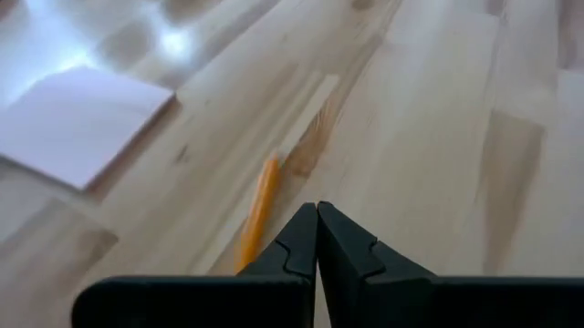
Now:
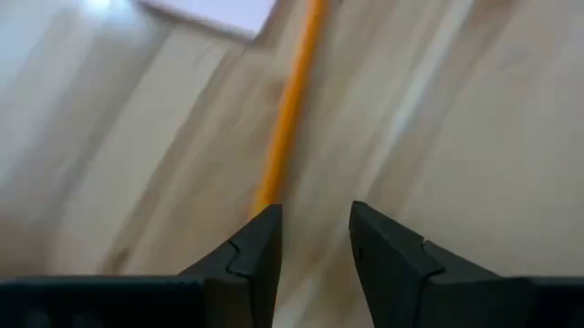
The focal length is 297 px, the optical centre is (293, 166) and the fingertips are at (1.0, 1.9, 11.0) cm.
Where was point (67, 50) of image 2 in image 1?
out of view
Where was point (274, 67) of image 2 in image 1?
[93, 217]
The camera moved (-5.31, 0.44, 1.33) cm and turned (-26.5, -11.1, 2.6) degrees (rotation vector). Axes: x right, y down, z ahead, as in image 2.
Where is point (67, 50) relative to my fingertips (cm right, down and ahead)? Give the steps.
In image 1: out of view, so can't triangulate
Estimated depth ≈ 14.2 cm
Right of the camera ≈ -11.0 cm
Down from the camera ≈ -5.6 cm
Offset = (right, down, depth) - fingertips = (-11.0, -5.6, 14.2) - (1.0, 1.9, 11.0) = (-12.0, -7.5, 3.2) cm
Between the fingers? no
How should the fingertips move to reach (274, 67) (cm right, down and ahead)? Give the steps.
In image 1: (93, 217)
Lens distortion: small
Without the rotation = (93, 217) rotated by (26.5, 11.1, -2.6) degrees = (164, 85)
Disparity in x = 164 - 274 = -110 px
Pixels from centre = 164 - 293 = -129 px
Depth = (focal length × move right - pixels from centre × move ahead) / disparity = (297 × (-5.31) - (-129) × 1.33) / (-110) = (-1577.07 - (-171.57)) / (-110) = -1405.5 / (-110) = 12.8 cm
Right of the camera = (x - centre x) × depth / focal length = (274 - 293) × 12.8 / 297 = -0.8 cm
Down from the camera = (y - centre y) × depth / focal length = (67 - 166) × 12.8 / 297 = -4.3 cm
Offset = (right, down, depth) - fingertips = (-0.8, -4.3, 12.8) - (1.0, 1.9, 11.0) = (-1.8, -6.2, 1.8) cm
Between the fingers? no
